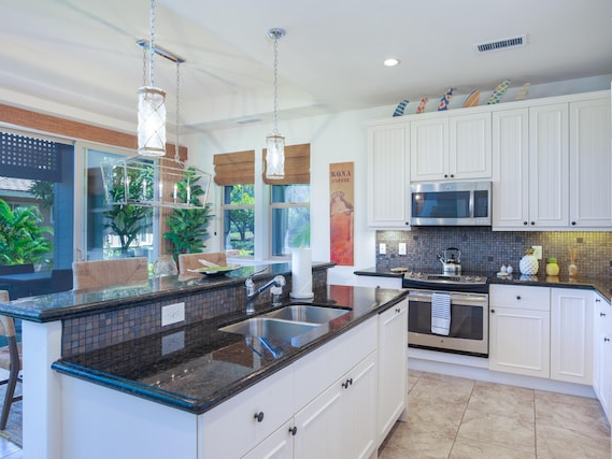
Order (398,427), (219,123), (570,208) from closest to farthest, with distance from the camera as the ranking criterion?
(398,427)
(570,208)
(219,123)

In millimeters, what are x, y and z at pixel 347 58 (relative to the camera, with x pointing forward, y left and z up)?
(3185, -334, 1362)

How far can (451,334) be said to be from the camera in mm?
3598

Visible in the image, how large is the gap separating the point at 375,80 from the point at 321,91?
22.5 inches

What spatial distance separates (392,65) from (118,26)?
222 cm

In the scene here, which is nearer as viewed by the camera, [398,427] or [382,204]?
[398,427]

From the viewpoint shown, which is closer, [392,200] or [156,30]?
[156,30]

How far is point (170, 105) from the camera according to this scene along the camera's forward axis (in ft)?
16.9

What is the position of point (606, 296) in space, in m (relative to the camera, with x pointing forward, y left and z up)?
(2.68, -2.01, -0.45)

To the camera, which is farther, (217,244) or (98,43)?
(217,244)

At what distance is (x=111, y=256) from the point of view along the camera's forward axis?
4.92 m

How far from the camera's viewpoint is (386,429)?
246 centimetres

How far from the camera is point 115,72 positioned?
426cm

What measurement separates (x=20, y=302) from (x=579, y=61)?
4081 millimetres

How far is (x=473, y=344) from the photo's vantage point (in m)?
3.52

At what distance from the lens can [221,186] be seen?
573 centimetres

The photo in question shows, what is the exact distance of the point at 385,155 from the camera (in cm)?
414

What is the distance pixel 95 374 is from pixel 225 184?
4.49m

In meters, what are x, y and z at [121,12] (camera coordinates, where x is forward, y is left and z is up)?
(2.96, 1.37, 1.61)

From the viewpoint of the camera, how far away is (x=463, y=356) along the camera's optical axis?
3611 mm

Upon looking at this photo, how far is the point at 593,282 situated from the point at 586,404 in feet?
3.17

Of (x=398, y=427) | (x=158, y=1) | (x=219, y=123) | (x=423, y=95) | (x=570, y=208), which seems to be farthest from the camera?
(x=219, y=123)

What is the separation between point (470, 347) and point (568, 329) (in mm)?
770
